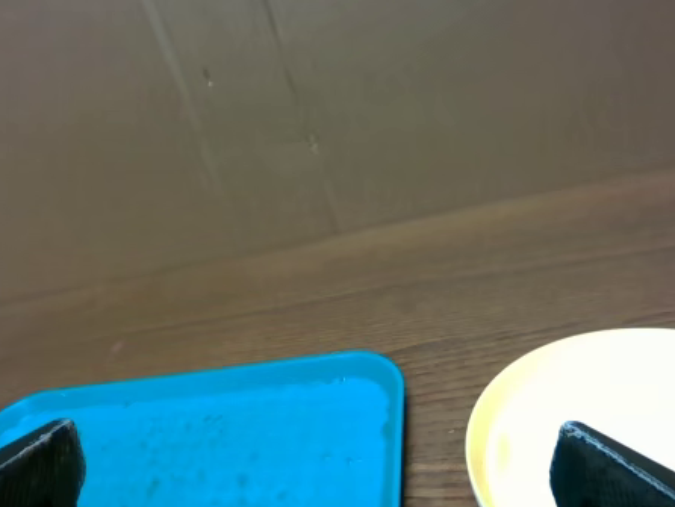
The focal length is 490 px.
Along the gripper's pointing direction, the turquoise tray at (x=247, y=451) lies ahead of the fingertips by 0.193 m.
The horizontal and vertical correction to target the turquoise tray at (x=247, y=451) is 0.050 m left and 0.195 m down.
